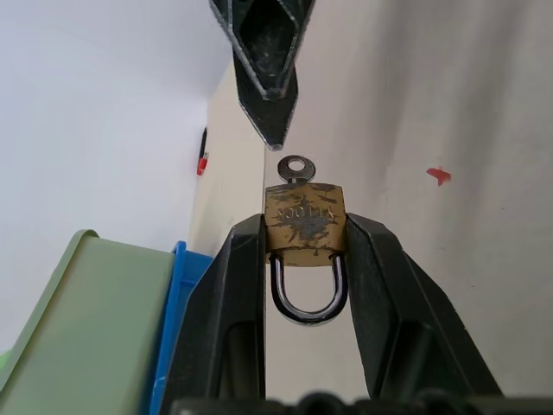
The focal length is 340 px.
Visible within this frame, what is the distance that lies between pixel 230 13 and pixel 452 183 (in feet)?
0.40

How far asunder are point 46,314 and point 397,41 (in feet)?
1.58

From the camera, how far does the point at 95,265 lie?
0.46 metres

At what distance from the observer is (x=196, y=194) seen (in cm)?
77.2

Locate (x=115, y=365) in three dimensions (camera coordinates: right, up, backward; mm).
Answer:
(-189, -186, -392)

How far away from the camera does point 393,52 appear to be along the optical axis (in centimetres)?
22.0

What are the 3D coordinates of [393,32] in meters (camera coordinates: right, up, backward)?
(0.079, 0.118, -0.226)

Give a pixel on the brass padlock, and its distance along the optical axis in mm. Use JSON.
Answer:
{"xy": [305, 218], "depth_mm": 90}

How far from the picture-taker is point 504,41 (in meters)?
0.15

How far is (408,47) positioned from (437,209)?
0.11 metres

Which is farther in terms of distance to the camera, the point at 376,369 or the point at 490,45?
the point at 490,45

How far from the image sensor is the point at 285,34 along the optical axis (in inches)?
3.19

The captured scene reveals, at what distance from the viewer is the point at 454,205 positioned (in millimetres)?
149

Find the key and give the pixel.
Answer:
(297, 167)

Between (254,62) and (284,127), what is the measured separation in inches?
2.08

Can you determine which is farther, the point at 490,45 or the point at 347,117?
the point at 347,117

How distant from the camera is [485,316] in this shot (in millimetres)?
125

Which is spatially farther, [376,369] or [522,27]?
[522,27]

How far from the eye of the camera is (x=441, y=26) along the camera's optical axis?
18.5 cm
